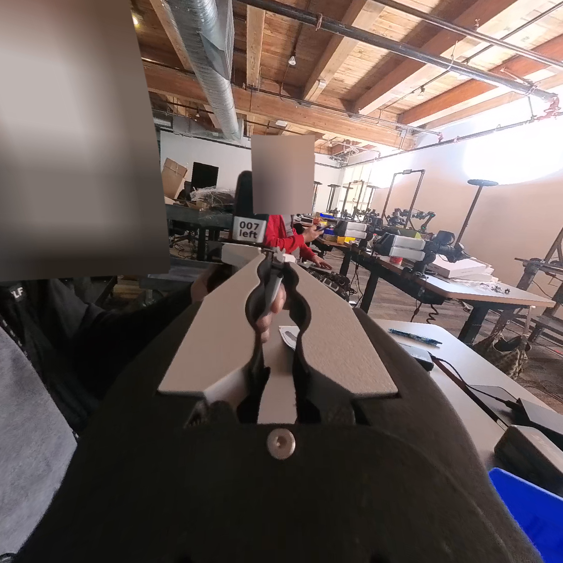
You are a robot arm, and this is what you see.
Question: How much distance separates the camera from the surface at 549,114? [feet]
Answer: 10.2 ft

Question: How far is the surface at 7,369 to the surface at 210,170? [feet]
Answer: 14.4 ft

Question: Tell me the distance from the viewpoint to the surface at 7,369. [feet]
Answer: 0.7 ft

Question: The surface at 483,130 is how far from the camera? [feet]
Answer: 13.6 ft

